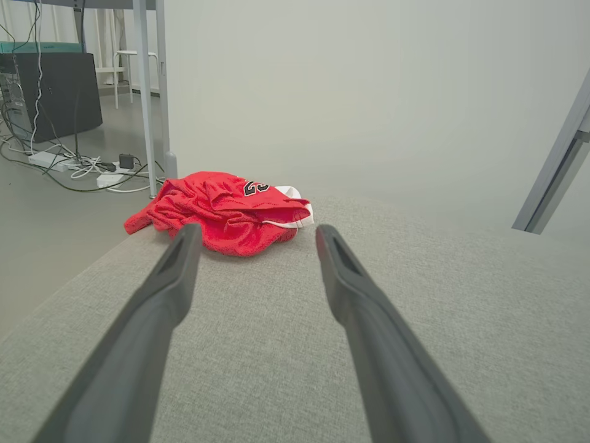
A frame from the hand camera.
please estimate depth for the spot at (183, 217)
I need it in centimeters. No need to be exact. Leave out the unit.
32

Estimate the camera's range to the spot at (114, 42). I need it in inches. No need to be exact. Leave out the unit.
102

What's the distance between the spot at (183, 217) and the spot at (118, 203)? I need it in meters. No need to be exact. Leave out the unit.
1.09

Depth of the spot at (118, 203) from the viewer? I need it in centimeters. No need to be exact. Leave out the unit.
121

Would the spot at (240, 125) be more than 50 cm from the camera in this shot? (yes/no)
Yes.

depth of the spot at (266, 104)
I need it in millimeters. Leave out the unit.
804

